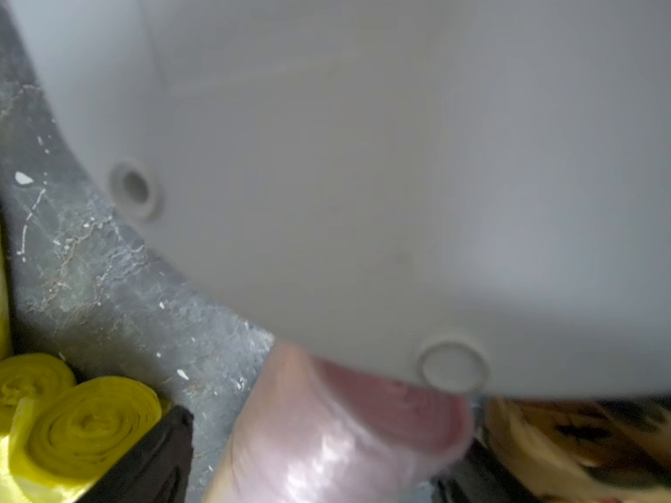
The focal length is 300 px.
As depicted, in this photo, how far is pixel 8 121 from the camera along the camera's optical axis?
0.10 m

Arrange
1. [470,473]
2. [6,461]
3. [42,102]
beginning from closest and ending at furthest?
[470,473]
[42,102]
[6,461]

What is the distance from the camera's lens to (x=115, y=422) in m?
0.13

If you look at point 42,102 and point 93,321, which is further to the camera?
point 93,321

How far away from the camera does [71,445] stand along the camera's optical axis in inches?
4.63

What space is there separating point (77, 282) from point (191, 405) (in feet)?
0.26

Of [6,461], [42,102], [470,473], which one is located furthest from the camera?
[6,461]

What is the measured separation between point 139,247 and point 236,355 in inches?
2.31

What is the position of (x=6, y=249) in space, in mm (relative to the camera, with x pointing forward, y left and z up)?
(131, 160, 1)

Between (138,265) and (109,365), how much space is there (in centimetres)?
7.3

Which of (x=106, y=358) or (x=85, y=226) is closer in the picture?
(x=85, y=226)

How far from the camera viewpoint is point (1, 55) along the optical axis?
9.3cm

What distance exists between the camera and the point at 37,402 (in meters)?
0.12

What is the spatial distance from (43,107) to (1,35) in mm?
22

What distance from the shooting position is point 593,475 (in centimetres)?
7.6

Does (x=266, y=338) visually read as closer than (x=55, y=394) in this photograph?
Yes

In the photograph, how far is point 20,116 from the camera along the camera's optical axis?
0.330ft

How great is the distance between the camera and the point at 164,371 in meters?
0.14

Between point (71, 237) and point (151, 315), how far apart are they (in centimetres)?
4.6

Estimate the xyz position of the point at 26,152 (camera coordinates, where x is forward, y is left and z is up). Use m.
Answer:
(0.106, 0.122, 0.036)

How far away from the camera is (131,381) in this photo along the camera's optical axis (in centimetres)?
14.8

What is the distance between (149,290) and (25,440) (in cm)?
7.7

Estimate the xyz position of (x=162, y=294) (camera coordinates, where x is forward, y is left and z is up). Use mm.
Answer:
(122, 75, -17)
